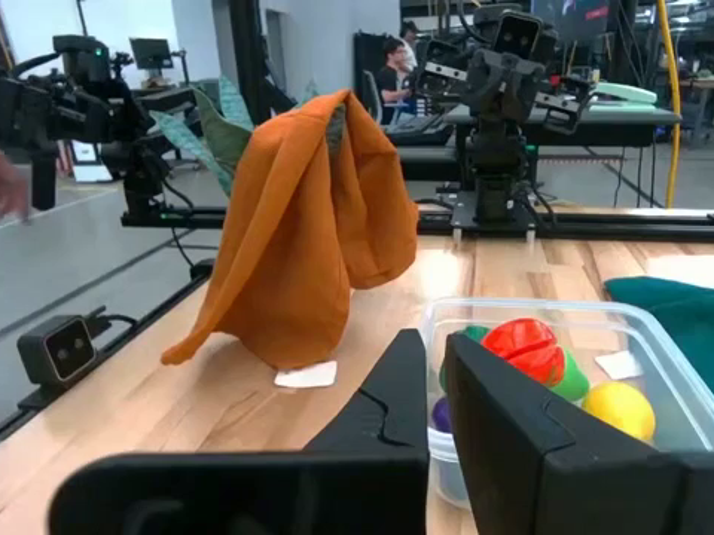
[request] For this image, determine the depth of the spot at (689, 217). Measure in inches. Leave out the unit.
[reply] 28.2
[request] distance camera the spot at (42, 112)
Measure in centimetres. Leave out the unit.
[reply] 63.6
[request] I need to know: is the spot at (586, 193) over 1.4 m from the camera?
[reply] Yep
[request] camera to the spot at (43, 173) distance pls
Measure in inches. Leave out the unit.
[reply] 26.4
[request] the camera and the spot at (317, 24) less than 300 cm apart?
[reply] Nope
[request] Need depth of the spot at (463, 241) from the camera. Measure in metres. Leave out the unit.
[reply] 0.708
